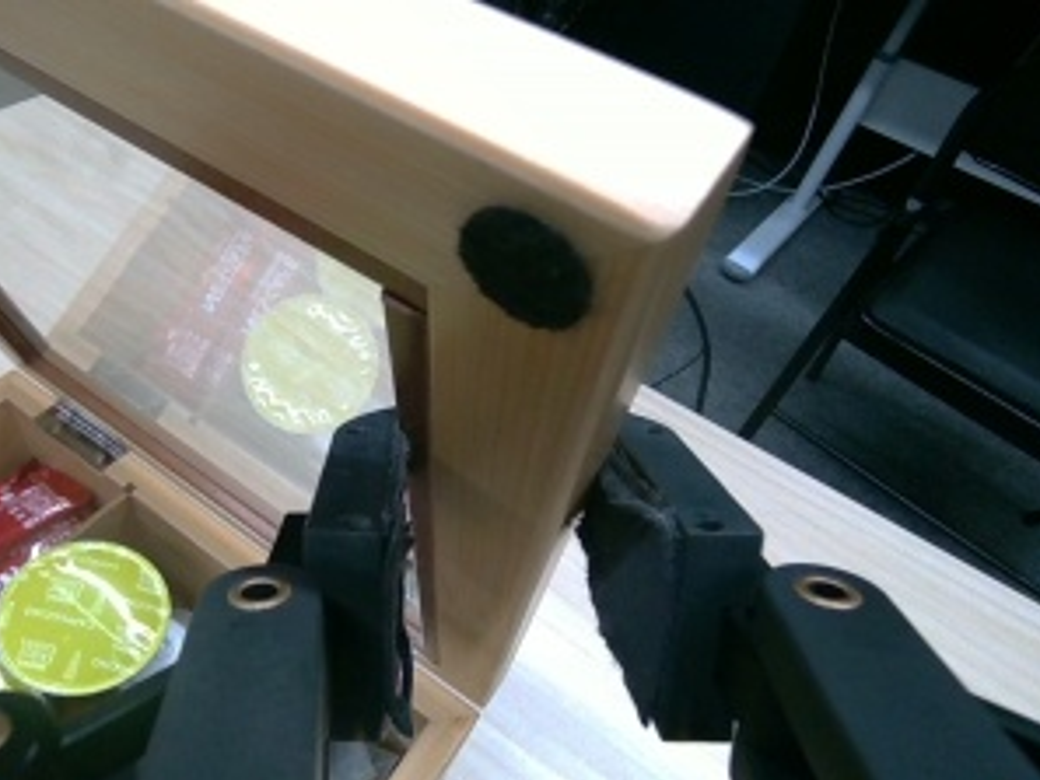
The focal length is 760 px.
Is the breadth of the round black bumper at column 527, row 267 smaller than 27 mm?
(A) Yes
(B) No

A

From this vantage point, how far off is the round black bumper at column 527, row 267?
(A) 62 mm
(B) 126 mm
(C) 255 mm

A

